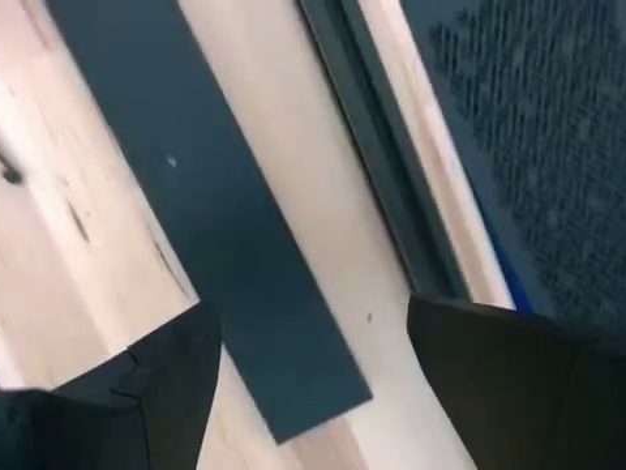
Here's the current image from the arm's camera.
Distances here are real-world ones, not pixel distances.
distance from point <24, 364> to point <4, 184> is roughly 8.2 centimeters
The distance from point <378, 85> to point <547, 265> is 41.2 centimeters.
Relative to the camera, point <24, 364> sits at a depth of 18.2 centimeters.
The image puts point <4, 184> at a depth of 17.4 centimeters.
The depth offset of point <547, 265> relative to point <378, 85> is 32.4 centimeters.
From the lens, point <260, 109> is about 18.5 centimeters away.
As the crow flies, point <281, 109> to point <260, 109> is 0.9 centimeters.
In camera coordinates, point <281, 109> has a depth of 18.6 centimeters.
